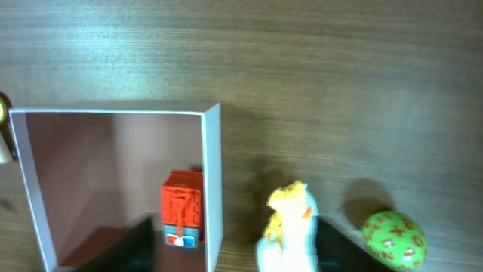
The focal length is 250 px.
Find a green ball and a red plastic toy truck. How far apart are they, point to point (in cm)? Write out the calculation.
Green ball: at (393, 234), depth ≈ 27.0 cm
Red plastic toy truck: at (182, 189), depth ≈ 26.1 cm
Gap in the image plane ≈ 23.9 cm
Depth gap = 27.0 − 26.1 = 0.9 cm
Distance = √(gap in the image plane² + depth gap²) = √(23.9² + 0.9²) = 23.9 cm
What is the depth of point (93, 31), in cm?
29.6
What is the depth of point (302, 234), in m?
0.279
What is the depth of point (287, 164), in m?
0.315
